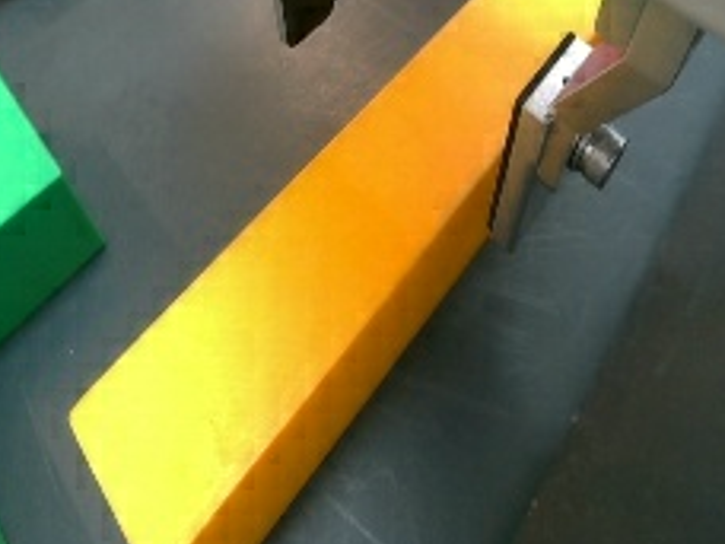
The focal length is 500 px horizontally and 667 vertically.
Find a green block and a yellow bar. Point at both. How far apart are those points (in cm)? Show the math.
Green block: pixel (33, 233), depth: about 14.9 cm
Yellow bar: pixel (217, 415), depth: about 10.8 cm
Offset in the image plane: about 7.4 cm
Depth offset = 14.9 - 10.8 = 4.1 cm
Total distance = sqrt(offset in the image plane^2 + depth offset^2) = sqrt(7.4^2 + 4.1^2) = 8.5 cm
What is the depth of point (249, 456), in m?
0.10
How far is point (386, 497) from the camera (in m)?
0.13
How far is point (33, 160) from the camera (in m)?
0.15
